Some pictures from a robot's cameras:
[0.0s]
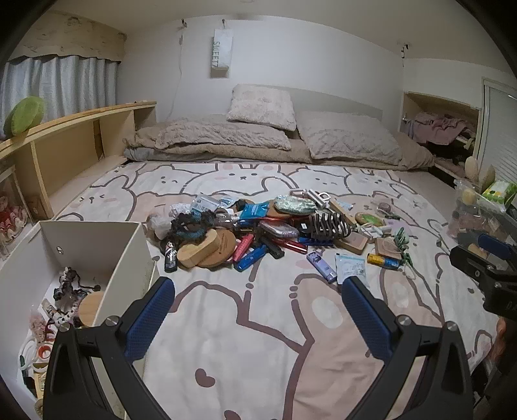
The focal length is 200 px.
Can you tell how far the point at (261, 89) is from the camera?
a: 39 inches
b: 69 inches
a

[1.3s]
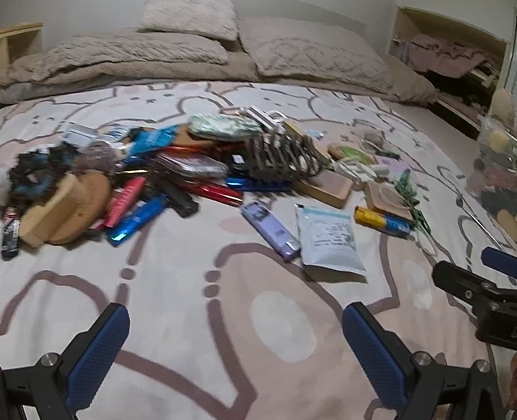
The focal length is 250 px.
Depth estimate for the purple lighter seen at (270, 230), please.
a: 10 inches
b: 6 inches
a

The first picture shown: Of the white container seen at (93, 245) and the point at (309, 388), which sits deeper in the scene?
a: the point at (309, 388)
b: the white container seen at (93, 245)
b

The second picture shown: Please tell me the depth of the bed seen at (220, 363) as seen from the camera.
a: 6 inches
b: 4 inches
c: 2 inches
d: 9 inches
a

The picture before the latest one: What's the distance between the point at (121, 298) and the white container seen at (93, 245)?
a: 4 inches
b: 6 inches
b

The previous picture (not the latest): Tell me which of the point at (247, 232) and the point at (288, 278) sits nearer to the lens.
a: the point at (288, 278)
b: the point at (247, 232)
a

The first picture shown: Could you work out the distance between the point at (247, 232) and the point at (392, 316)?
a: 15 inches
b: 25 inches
a

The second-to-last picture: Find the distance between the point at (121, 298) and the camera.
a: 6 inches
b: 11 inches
a

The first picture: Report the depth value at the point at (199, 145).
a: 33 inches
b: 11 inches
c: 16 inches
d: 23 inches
a

